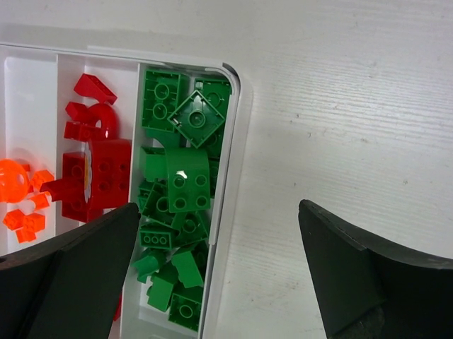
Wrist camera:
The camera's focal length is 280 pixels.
Question: Estimate the distance between the camera and the green brick at column 195, row 118.
Answer: 214 mm.

Question: Would you mind estimating how wide the green brick at column 195, row 118 is?
Answer: 31 mm.

